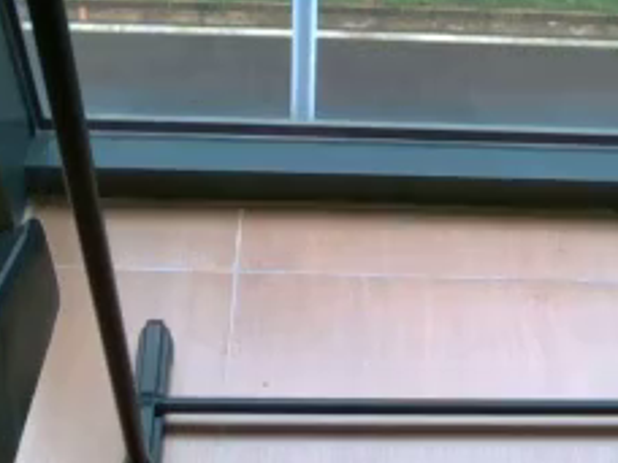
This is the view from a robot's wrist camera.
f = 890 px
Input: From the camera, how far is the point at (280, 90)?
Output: 114.5 cm.
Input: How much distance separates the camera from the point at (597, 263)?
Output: 103.7 cm.
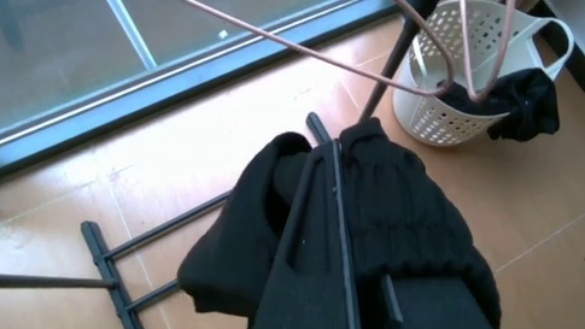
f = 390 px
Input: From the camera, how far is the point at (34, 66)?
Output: 106.5 cm.
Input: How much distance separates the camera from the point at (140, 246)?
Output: 118.4 cm.
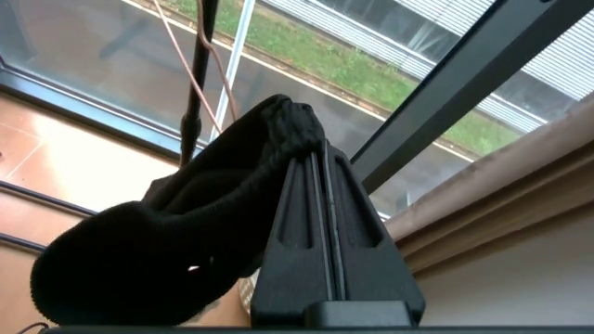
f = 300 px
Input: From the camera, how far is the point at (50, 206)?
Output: 106.9 cm.
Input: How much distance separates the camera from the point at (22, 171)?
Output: 109.8 cm.
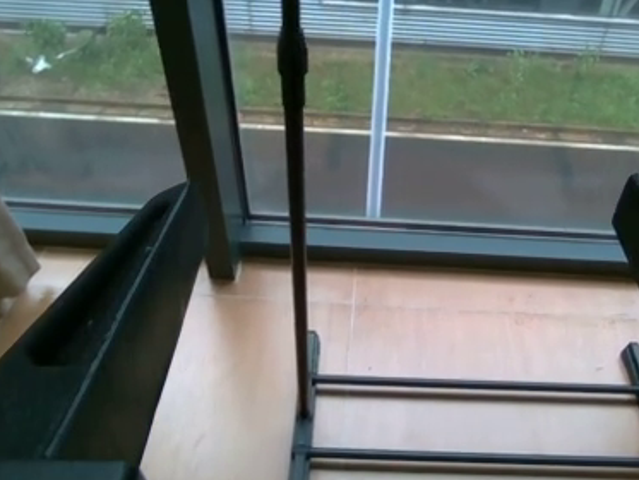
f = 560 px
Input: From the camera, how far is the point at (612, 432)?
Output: 113.8 cm.
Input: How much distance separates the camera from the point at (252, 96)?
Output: 130.3 cm.
